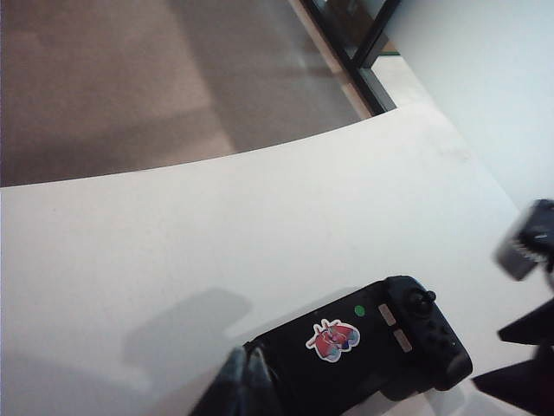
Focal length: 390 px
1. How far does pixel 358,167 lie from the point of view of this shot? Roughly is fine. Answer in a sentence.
It's about 51 cm away.
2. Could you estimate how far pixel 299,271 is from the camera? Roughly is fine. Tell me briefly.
Approximately 40 cm.
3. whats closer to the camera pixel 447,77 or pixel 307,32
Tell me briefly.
Pixel 447,77, it seems.
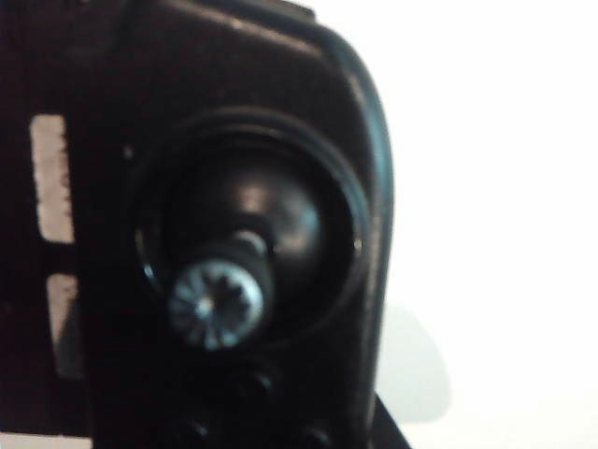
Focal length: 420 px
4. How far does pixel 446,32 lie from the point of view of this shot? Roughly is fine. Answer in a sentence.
It's about 9 cm away.
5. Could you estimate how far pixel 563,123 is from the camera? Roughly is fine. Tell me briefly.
Approximately 9 cm.
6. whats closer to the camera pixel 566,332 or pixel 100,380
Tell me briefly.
Pixel 100,380, it seems.
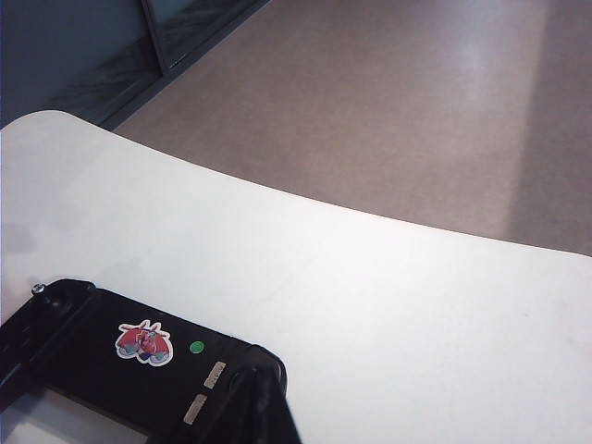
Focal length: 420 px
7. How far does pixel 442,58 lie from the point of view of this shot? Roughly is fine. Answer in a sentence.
It's about 211 cm away.
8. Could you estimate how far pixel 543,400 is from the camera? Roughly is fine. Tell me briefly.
Approximately 31 cm.
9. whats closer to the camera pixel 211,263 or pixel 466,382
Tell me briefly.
Pixel 466,382, it seems.
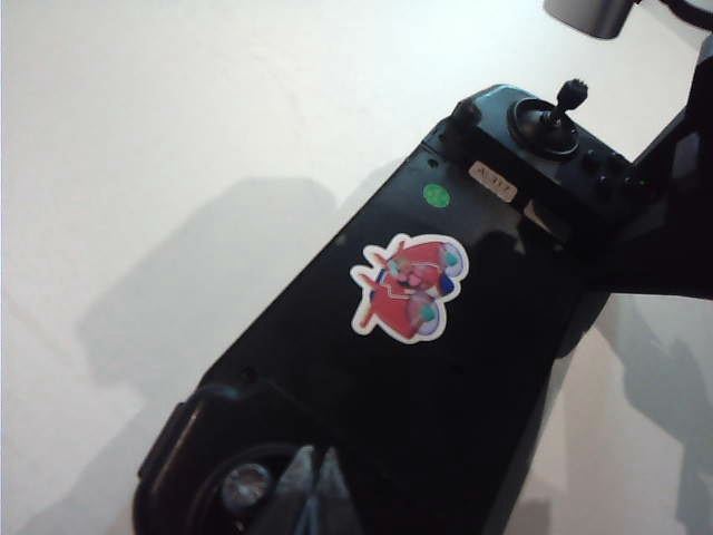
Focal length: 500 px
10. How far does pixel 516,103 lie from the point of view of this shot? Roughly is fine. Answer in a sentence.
It's about 20 cm away.
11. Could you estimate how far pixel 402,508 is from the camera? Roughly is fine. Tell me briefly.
Approximately 13 cm.
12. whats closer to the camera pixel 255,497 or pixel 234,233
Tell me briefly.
Pixel 255,497, it seems.
